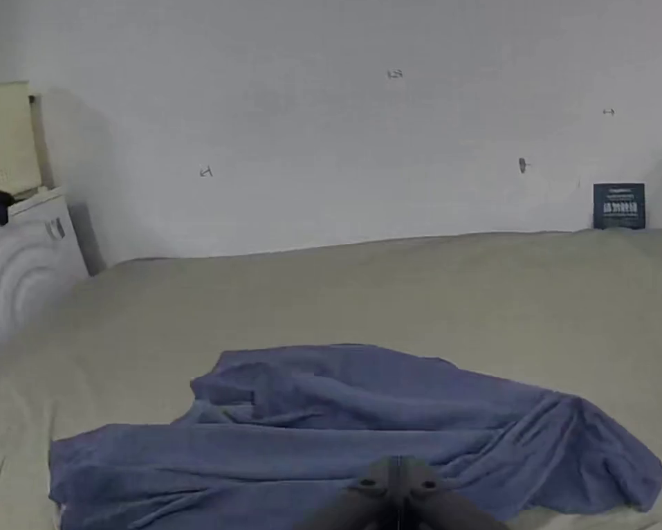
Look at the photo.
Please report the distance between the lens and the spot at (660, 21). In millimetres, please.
705 mm
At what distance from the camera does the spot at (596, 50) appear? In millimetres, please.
806 mm
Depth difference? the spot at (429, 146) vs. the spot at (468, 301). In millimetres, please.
383 mm
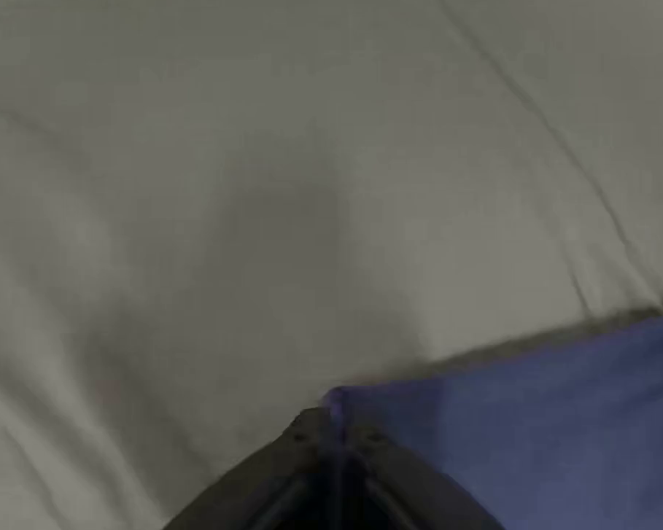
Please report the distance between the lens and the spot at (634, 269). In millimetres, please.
150 mm
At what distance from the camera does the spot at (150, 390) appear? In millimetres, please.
129 mm
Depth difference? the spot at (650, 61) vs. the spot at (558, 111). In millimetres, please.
32 mm
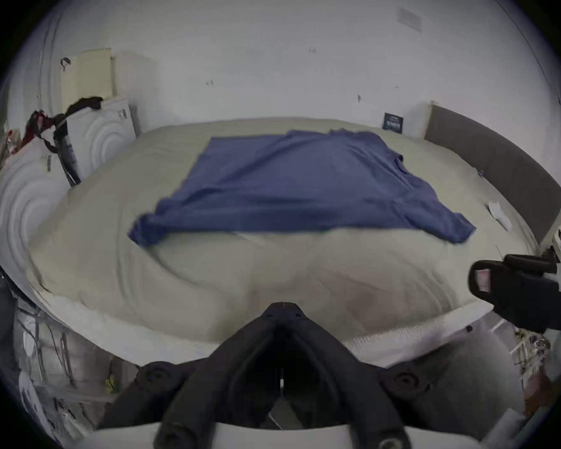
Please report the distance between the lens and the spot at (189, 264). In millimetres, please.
200 mm
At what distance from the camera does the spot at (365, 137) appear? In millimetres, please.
564 mm
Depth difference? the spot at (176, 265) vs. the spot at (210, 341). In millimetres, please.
57 mm
